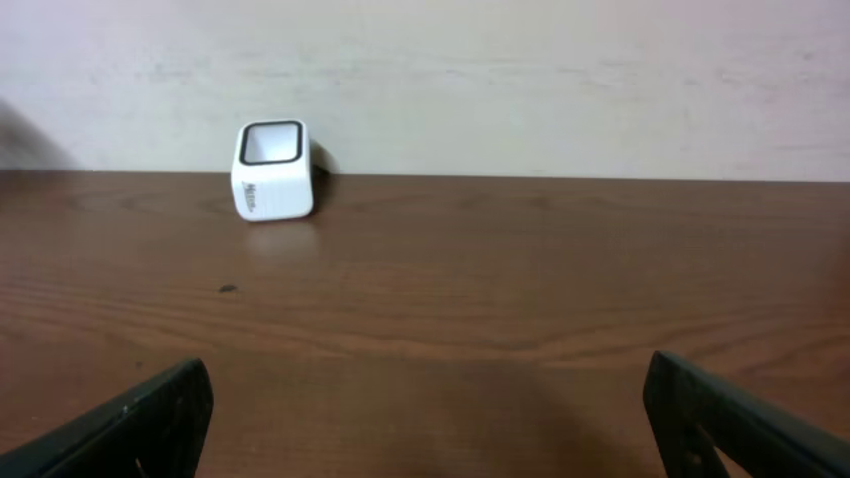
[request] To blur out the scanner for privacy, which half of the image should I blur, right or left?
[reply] left
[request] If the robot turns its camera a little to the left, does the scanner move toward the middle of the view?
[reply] yes
